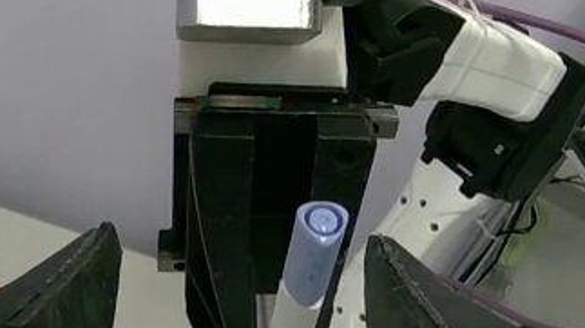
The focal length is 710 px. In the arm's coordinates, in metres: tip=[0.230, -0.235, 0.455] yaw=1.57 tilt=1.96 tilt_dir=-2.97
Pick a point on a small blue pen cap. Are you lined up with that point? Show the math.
Small blue pen cap: pixel (321, 221)
Spot straight below the gripper: below the picture
Gap right in the picture ≈ 0.019 m
Gap up in the picture ≈ 0.019 m
Picture right, in the arm's axes = (cos(yaw), sin(yaw)) = (cos(1.57), sin(1.57)) = (0.001, 1.000)
Picture up, in the arm's axes = (-sin(yaw), cos(yaw)) = (-1.000, 0.001)
Move = gap right * picture right + gap up * picture up = 0.019 * (0.001, 1.000) + 0.019 * (-1.000, 0.001) = (-0.019, 0.019) m
Goal = tip + move = (0.230, -0.235) + (-0.019, 0.019) = (0.211, -0.216) m
Distance to move = sqrt((-0.019)^2 + 0.019^2) = 0.027 m
Lined up (within 0.02 m)? 0.027 >= 0.02, so no
